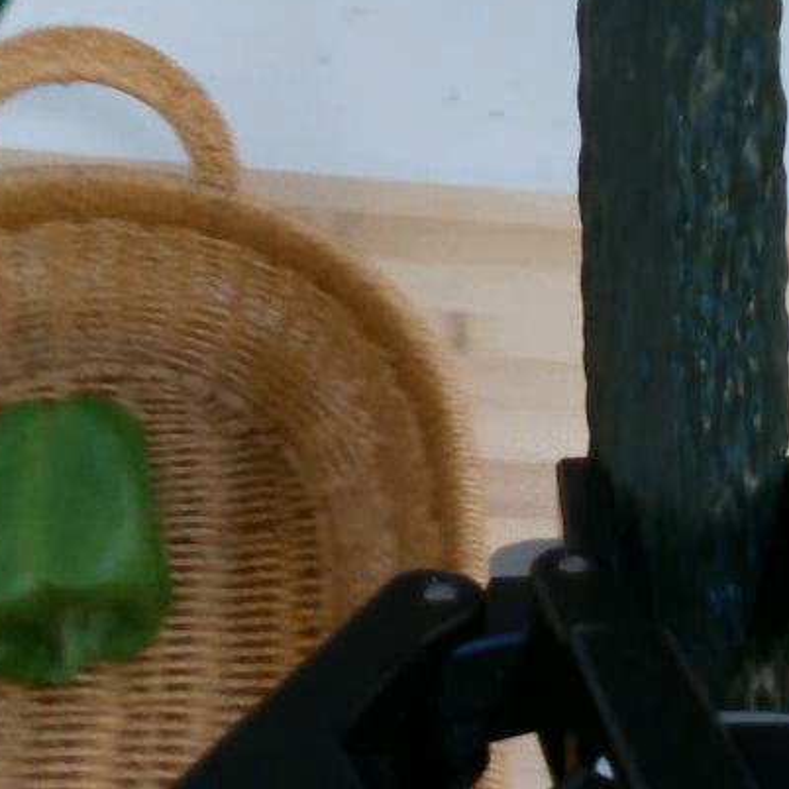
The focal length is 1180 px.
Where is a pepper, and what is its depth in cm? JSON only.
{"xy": [50, 536], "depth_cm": 36.6}
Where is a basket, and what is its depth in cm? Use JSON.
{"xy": [297, 342], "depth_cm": 46.1}
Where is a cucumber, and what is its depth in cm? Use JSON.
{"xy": [683, 240], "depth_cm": 16.2}
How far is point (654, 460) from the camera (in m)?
0.166
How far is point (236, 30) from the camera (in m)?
0.594
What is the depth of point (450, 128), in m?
0.573
